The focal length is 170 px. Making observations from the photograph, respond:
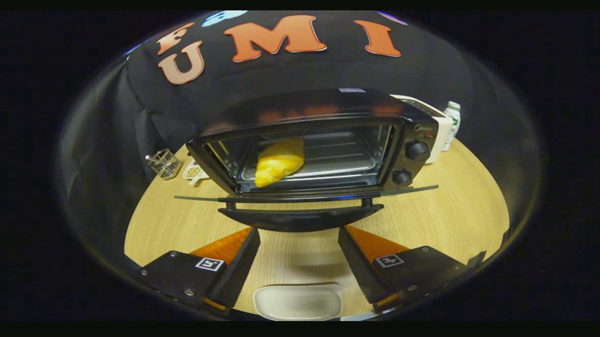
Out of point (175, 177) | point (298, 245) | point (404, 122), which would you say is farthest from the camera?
point (175, 177)

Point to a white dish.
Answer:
(297,300)

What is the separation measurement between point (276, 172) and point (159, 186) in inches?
21.13

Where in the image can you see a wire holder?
(164, 163)

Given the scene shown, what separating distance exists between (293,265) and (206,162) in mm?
251

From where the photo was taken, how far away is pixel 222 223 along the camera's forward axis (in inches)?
12.57

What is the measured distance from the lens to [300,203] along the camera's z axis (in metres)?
0.340

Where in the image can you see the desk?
[450, 216]

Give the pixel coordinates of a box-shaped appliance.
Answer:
(442, 130)

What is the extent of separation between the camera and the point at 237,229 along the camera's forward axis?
0.997ft

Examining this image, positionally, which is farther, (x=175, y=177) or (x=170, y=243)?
(x=175, y=177)

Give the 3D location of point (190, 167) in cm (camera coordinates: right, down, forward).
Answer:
(-39.7, -0.8, 51.4)

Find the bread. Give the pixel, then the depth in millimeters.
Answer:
(278,162), 280 millimeters

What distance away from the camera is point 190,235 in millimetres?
293

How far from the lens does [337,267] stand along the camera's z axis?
22.0cm

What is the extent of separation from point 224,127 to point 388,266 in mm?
263

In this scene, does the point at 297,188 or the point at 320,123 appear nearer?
the point at 320,123

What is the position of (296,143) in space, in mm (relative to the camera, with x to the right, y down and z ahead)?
(-7, -57, 331)

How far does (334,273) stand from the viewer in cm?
21.2

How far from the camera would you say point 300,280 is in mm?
209

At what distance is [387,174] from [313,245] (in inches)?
7.68

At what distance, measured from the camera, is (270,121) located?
0.707ft

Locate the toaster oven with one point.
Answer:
(318, 145)
